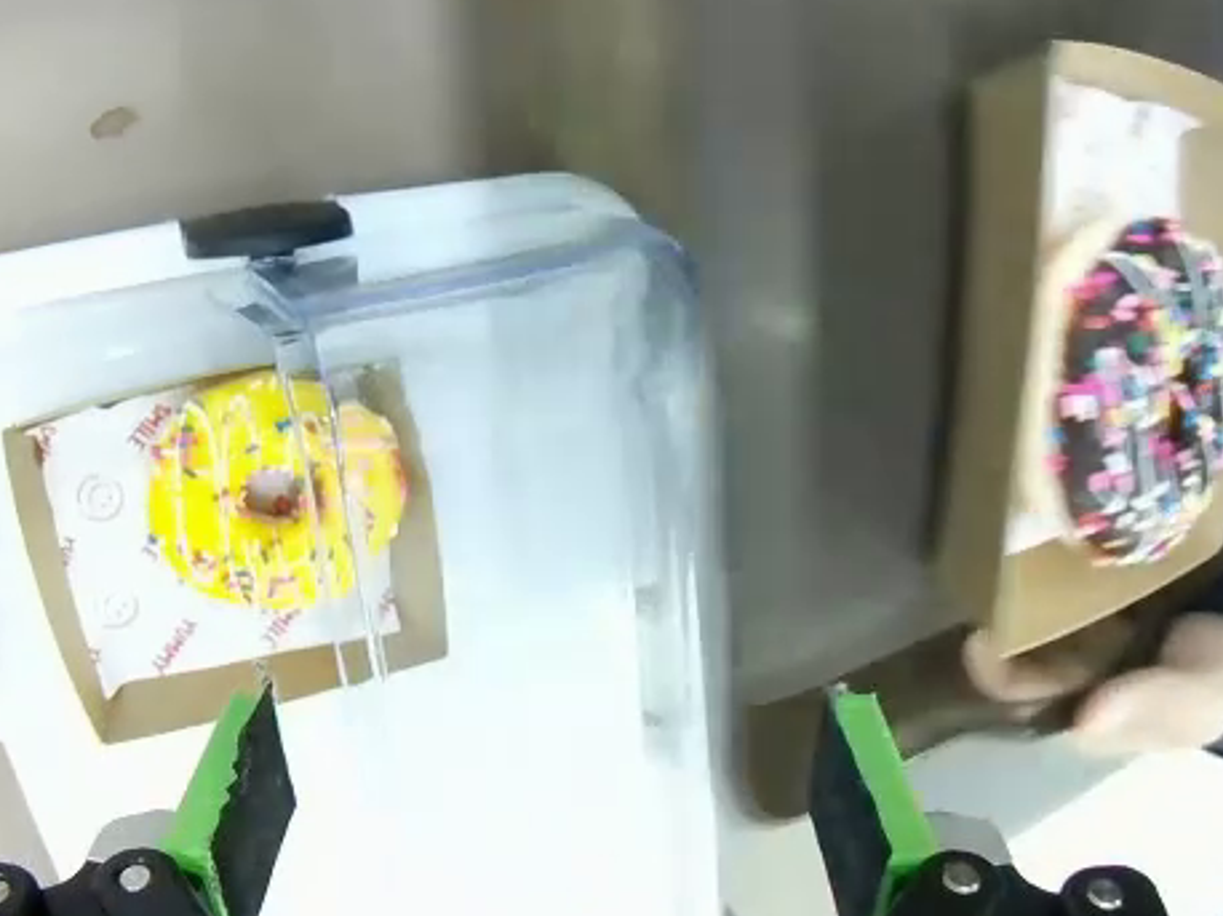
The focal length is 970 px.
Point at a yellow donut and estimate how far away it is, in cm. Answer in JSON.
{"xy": [241, 522], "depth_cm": 33.5}
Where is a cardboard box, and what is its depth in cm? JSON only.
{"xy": [174, 701], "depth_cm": 35.4}
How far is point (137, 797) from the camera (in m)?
0.375
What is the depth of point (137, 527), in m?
0.346
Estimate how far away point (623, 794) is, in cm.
47.7
